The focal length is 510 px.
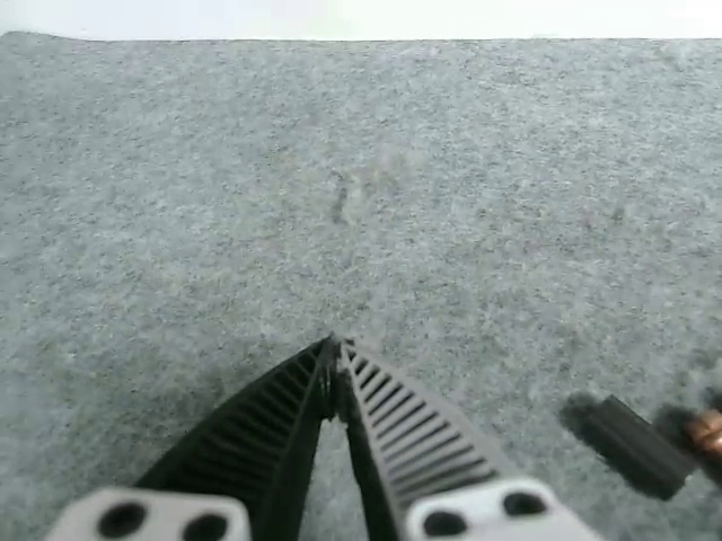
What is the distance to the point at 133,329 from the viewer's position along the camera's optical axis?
0.237 meters

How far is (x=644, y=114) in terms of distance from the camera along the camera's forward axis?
31.7cm

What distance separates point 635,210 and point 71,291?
0.289 meters

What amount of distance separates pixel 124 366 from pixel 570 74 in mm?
332

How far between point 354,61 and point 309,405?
1.123 ft

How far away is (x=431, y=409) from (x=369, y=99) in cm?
29.4

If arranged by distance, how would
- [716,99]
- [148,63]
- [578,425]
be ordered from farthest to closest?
[148,63], [716,99], [578,425]

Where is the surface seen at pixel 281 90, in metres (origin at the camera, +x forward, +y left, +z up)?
(0.372, 0.058, 0.132)

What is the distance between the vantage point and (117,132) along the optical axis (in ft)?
1.162

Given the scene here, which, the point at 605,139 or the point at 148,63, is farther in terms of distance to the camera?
the point at 148,63

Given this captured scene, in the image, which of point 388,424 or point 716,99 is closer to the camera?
point 388,424

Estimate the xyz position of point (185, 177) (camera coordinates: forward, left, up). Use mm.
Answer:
(313, 108, 58)

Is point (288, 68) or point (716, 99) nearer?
point (716, 99)

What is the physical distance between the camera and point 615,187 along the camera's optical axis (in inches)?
10.80

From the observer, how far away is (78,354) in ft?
0.755

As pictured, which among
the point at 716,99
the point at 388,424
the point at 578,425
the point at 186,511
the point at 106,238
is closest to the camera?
the point at 186,511

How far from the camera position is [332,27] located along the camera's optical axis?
0.420 m

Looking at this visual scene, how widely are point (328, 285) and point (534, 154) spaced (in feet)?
0.489

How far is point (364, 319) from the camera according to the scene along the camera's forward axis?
9.01 inches

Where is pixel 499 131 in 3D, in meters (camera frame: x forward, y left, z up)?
(0.318, -0.086, 0.088)

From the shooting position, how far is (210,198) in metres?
0.296

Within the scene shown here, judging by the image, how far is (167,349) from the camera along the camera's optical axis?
227 millimetres

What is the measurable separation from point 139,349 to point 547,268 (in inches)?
7.53
